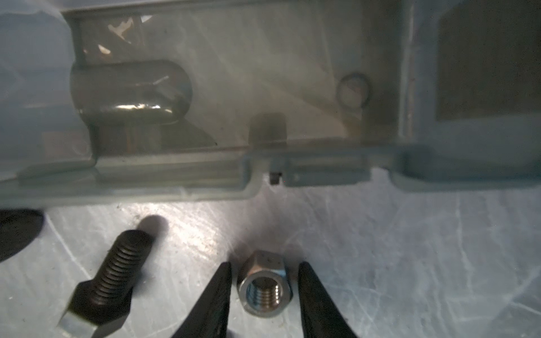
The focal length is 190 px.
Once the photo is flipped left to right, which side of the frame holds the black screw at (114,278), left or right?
right
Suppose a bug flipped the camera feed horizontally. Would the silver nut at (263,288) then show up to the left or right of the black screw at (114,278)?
left
